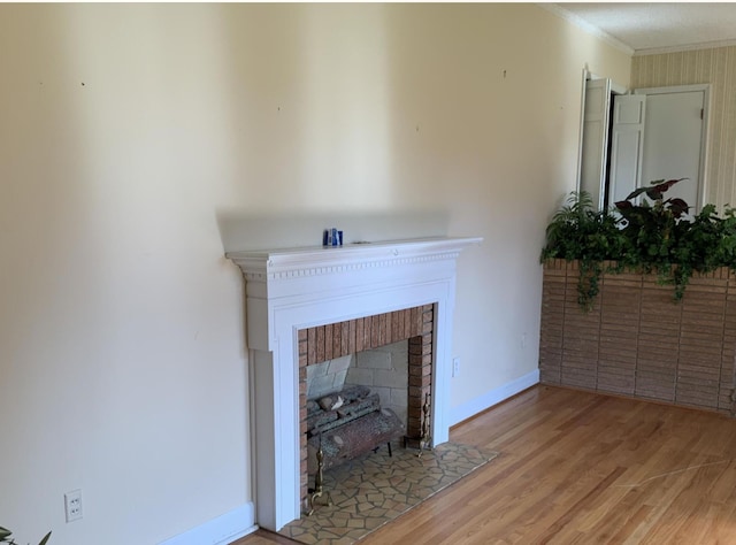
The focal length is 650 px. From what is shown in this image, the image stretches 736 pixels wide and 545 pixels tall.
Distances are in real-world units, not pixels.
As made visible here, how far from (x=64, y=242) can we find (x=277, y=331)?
870 millimetres

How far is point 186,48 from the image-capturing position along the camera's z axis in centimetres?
221

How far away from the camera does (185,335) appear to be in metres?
2.32

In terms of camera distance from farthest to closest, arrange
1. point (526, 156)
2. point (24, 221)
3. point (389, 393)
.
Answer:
point (526, 156) → point (389, 393) → point (24, 221)

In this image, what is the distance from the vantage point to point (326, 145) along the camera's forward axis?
280 centimetres

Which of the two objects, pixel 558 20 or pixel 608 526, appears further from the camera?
pixel 558 20

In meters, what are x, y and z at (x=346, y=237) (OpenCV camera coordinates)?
(-0.10, -0.16, 2.97)

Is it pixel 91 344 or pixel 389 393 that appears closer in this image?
pixel 91 344

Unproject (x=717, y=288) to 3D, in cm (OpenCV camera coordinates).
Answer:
(223, 10, 414)

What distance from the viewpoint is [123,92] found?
204 centimetres

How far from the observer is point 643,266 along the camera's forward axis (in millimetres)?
4328

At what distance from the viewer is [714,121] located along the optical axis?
218 inches

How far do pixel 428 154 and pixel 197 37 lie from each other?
4.97 ft

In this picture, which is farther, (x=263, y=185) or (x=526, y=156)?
(x=526, y=156)

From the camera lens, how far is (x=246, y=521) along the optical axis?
2.62 m

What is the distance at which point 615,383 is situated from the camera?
4.55m

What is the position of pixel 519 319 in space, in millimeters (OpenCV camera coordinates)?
(1053, 324, 4520)

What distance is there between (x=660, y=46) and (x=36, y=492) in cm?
570

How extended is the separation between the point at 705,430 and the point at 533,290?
1.40m

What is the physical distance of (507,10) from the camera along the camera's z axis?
3.94 m

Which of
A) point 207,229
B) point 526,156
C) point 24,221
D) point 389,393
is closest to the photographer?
point 24,221

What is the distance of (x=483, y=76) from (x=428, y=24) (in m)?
0.59

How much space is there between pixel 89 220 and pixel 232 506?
1274 mm
